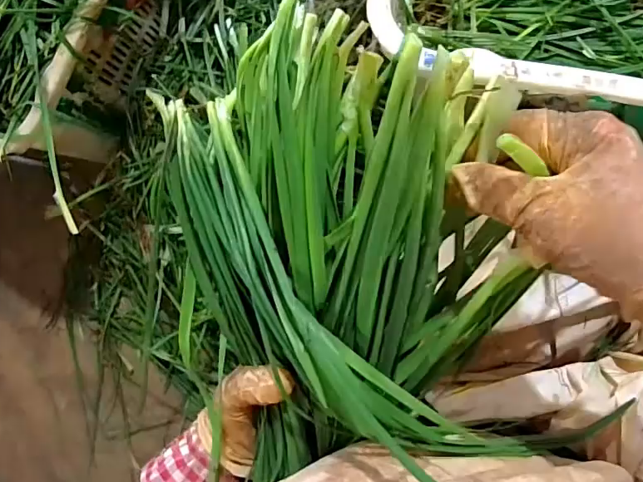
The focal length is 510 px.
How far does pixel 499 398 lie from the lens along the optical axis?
1.148 ft

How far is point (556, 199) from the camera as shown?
18.7cm

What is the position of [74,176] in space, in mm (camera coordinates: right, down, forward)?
(-414, -102, 773)

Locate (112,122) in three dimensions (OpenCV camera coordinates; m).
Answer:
(-0.311, -0.170, 0.693)

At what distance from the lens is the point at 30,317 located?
883 mm

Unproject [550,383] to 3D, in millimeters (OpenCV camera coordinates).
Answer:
(171, 110, 349)

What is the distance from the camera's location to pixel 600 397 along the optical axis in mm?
329

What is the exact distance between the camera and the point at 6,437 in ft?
2.732

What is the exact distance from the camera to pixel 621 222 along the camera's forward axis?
16.9 centimetres

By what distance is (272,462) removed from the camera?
0.309 m

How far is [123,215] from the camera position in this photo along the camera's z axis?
78.7 centimetres

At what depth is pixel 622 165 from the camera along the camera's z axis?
17.3 centimetres
